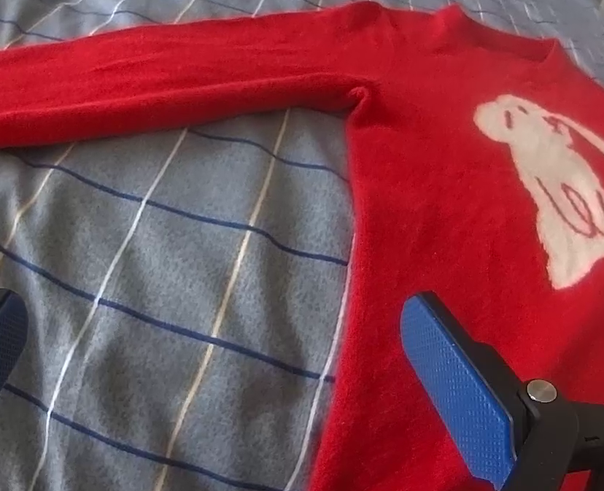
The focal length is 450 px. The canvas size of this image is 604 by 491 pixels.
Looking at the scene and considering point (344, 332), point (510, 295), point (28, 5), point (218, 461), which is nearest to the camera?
point (218, 461)

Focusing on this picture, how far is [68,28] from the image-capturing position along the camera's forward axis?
0.255 metres

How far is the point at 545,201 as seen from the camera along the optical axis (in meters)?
0.253

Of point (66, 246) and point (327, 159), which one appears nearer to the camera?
point (66, 246)

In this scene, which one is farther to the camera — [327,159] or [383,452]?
[327,159]

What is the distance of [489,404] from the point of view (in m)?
0.078

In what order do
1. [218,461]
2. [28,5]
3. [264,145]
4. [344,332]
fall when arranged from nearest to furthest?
[218,461], [344,332], [264,145], [28,5]

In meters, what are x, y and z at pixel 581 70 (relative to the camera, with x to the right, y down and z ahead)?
(0.333, -0.176, 0.418)

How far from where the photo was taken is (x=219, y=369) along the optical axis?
167mm

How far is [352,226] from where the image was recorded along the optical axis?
0.703 ft

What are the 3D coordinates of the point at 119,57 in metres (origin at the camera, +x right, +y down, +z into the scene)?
(-0.107, -0.111, 0.234)

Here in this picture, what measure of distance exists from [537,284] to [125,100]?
0.231m

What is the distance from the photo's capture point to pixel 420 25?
0.375 meters

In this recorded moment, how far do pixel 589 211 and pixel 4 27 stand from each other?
42.4 centimetres

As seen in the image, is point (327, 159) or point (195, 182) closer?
point (195, 182)

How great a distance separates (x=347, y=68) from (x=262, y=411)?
223 millimetres

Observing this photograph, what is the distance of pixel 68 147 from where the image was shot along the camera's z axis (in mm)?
198

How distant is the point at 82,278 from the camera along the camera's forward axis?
167mm

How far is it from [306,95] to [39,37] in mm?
188

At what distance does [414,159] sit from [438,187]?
0.023m

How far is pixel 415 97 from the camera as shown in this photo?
0.935ft

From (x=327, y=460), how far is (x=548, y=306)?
0.424 ft

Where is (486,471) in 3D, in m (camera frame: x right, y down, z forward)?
(0.037, 0.045, 0.075)
